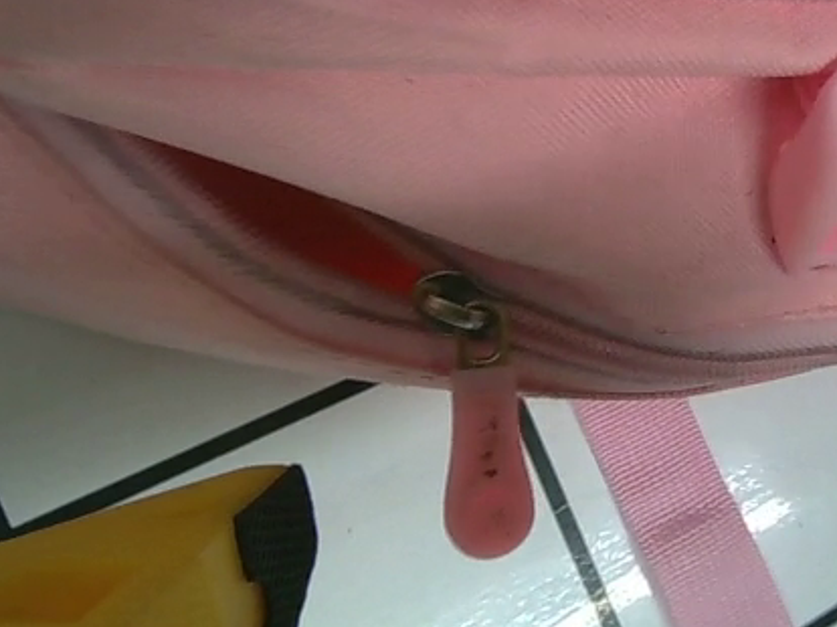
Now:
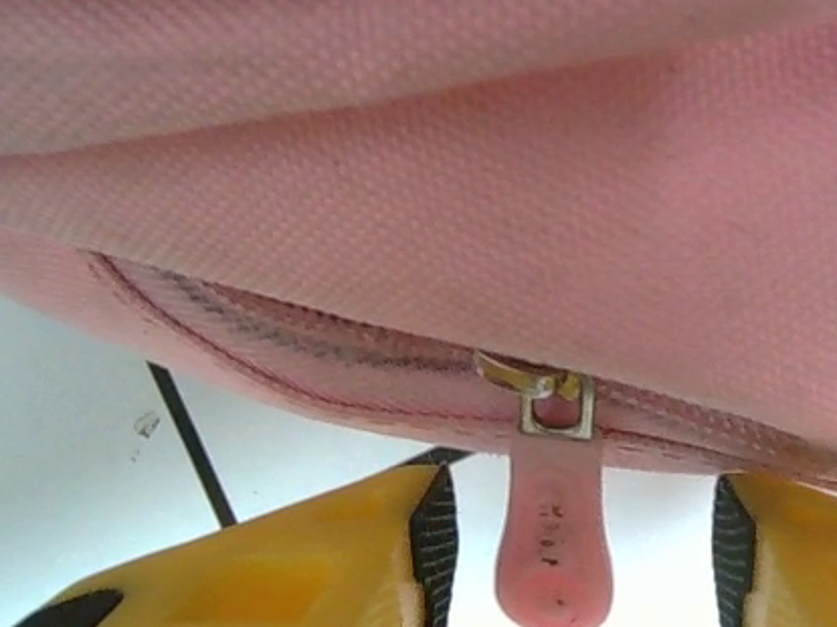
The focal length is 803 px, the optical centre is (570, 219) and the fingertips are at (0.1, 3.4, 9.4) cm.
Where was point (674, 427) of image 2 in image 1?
[562, 342]
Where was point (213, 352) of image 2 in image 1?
[211, 290]
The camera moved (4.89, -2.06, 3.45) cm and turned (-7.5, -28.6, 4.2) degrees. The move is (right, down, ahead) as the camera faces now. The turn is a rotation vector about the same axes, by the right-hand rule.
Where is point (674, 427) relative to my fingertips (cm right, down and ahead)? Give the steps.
In image 1: (562, 342)
Lens distortion: small
With the camera's turn undone = (562, 342) rotated by (7.5, 28.6, -4.2) degrees = (1002, 227)
Disparity in x = 1002 - 674 = 328 px
Pixels from centre = 1002 - 570 = 432 px
Depth = (focal length * move right - pixels from centre * move ahead) / disparity = (803 * 4.89 - 432 * 3.45) / 328 = (3926.67 - 1490.4) / 328 = 2436.27 / 328 = 7.4 cm
Right of the camera = (x - centre x) * depth / focal length = (674 - 570) * 7.4 / 803 = 1.0 cm
Down from the camera = (y - centre y) * depth / focal length = (427 - 219) * 7.4 / 803 = 1.9 cm
From the fingertips = (right, down, depth) - fingertips = (1.0, 1.9, 7.4) - (0.1, 3.4, 9.4) = (0.9, -1.5, -2.0) cm
Is that point where the fingertips would close? no
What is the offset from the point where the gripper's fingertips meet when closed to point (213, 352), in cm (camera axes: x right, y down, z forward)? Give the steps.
In image 1: (211, 290)
Lens distortion: small
With the camera's turn undone = (211, 290) rotated by (7.5, 28.6, -4.2) degrees = (636, 191)
Disparity in x = 636 - 213 = 423 px
Pixels from centre = 636 - 570 = 66 px
Depth = (focal length * move right - pixels from centre * move ahead) / disparity = (803 * 4.89 - 66 * 3.45) / 423 = (3926.67 - 227.7) / 423 = 3698.97 / 423 = 8.7 cm
Right of the camera = (x - centre x) * depth / focal length = (213 - 570) * 8.7 / 803 = -3.9 cm
Down from the camera = (y - centre y) * depth / focal length = (352 - 219) * 8.7 / 803 = 1.4 cm
From the fingertips = (right, down, depth) - fingertips = (-3.9, 1.4, 8.7) - (0.1, 3.4, 9.4) = (-4.0, -2.0, -0.7) cm
Is that point where the fingertips would close? no
